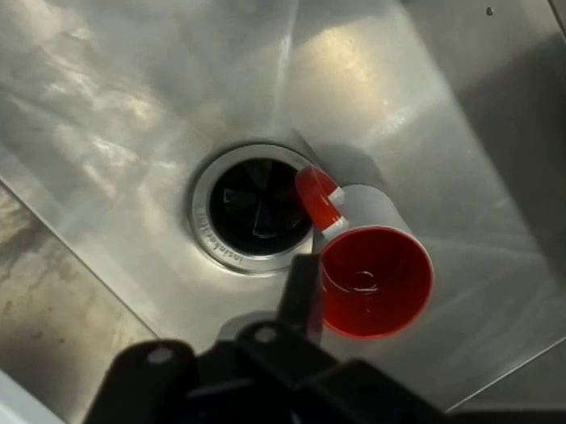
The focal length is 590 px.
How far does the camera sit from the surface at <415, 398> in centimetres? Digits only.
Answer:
8.7
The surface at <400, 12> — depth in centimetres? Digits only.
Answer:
43.2
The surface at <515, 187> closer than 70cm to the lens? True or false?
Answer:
True.
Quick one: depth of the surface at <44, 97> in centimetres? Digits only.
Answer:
45.3
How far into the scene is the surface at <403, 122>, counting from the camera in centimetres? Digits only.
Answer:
46.5
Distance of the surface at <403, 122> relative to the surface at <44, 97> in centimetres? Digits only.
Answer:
26.4
